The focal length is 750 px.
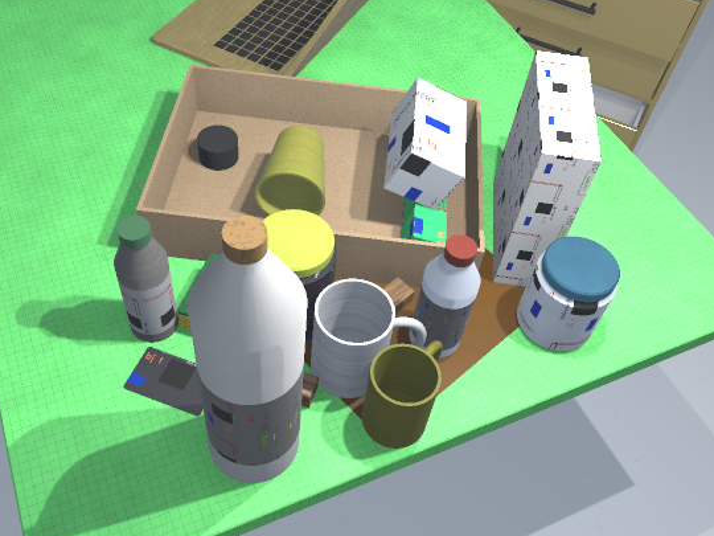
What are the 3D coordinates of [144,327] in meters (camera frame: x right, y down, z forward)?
(-0.219, 0.062, 0.770)

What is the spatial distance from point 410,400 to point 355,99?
42.0 cm

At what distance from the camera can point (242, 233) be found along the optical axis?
0.491m

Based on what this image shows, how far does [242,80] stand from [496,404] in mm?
523

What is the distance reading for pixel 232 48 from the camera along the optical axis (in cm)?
109.9

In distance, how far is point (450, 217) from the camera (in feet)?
3.076

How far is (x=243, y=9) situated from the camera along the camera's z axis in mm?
1163

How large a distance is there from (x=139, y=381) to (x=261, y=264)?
1.073 feet

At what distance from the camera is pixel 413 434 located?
0.726 m

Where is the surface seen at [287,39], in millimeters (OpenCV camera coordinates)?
(-105, -345, 1126)

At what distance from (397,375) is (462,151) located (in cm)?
27.2

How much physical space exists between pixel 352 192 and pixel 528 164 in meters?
0.251

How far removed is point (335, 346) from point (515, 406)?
21.4 centimetres

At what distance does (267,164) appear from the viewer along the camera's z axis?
0.877 metres

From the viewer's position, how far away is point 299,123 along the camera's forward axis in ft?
3.355

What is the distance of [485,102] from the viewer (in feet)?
3.575

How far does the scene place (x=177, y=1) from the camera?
1.183 metres

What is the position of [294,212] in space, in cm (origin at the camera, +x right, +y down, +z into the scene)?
(-6.3, -5.6, 75.3)
